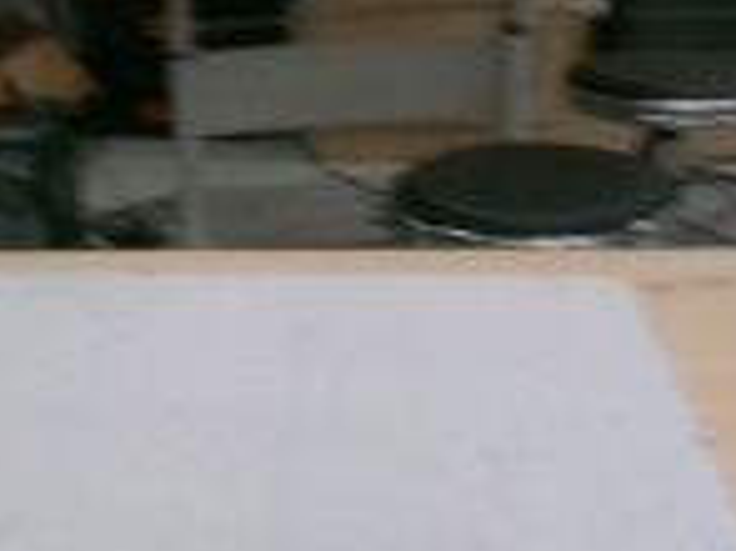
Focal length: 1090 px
in the picture how much farther away the surface at (463, 122) is than the surface at (523, 433)
In centimetres, please.
roughly 242 centimetres
Depth-wise, the surface at (663, 463) or the surface at (127, 192): which comes first?
the surface at (663, 463)
How much farther off is the surface at (703, 152) than the surface at (152, 478) in centimetres?
roughly 258 centimetres
Quick check: how far is the surface at (663, 463) from the surface at (127, 192) in centimetres?
roughly 241 centimetres
What is the depth value of the surface at (162, 232) in centimetres?
roughly 228 centimetres
Distance of the surface at (703, 152) relative to the surface at (463, 122) in centimetres?
roughly 62 centimetres
